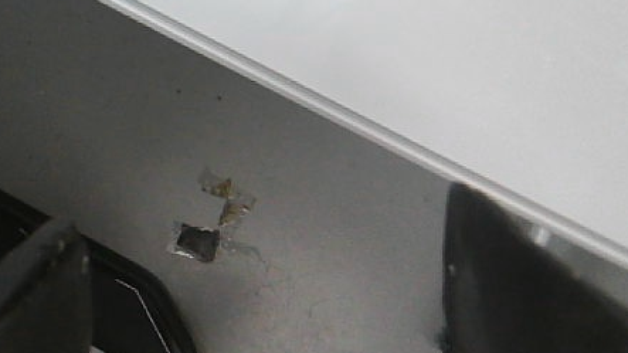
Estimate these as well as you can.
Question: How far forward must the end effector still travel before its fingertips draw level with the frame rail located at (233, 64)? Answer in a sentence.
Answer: The fingertips would draw level with the frame rail located at (233, 64) after a forward move of 351 millimeters.

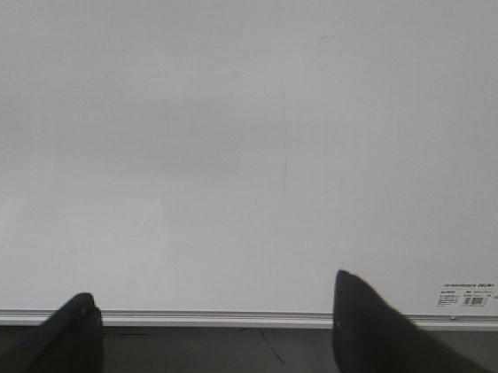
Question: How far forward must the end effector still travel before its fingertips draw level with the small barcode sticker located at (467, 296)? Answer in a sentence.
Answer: The fingertips would draw level with the small barcode sticker located at (467, 296) after a forward move of 252 millimeters.

